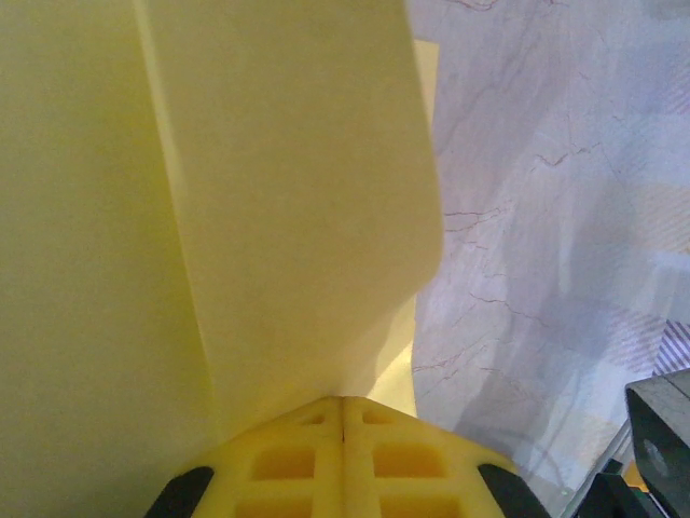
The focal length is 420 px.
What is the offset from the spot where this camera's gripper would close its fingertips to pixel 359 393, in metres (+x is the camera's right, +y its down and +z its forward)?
(0.004, -0.004, 0.006)

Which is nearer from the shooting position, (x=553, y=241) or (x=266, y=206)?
(x=266, y=206)

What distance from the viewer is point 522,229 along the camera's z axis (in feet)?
0.47

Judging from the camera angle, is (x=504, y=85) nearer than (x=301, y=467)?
No

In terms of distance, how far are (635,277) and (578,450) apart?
13.1cm

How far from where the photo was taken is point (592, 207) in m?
0.20

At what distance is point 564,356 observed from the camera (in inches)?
8.55

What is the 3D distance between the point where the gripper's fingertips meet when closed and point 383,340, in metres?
0.02

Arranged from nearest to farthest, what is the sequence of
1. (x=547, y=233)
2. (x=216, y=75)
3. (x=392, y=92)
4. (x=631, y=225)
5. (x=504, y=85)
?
1. (x=216, y=75)
2. (x=392, y=92)
3. (x=504, y=85)
4. (x=547, y=233)
5. (x=631, y=225)

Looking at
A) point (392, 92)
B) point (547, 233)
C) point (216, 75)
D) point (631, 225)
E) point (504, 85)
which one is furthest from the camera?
point (631, 225)

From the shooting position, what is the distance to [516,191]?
13.5cm

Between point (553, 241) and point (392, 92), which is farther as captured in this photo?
point (553, 241)

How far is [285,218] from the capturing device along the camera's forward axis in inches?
2.85

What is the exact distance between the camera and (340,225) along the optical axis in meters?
0.08

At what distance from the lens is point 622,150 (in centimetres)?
21.0

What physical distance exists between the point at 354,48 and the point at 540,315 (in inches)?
5.70

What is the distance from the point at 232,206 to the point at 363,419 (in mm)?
47

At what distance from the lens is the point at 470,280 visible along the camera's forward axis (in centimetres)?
12.6

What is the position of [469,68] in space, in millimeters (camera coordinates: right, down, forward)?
(32, -46, 102)

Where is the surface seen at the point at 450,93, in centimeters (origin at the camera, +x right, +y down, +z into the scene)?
(2.6, -3.9, 9.9)

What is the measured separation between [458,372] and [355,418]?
0.07 m

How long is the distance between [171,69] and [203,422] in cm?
5.4

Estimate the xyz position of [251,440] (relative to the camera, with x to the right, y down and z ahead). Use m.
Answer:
(-0.015, 0.031, 0.072)

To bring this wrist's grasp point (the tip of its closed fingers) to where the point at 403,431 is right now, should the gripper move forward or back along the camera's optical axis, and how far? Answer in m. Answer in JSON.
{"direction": "back", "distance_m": 0.019}

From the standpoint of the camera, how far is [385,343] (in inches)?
4.02

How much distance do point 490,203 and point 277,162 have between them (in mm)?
77

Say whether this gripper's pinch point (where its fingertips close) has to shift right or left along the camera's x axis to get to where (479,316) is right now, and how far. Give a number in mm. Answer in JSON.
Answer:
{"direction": "right", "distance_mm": 44}
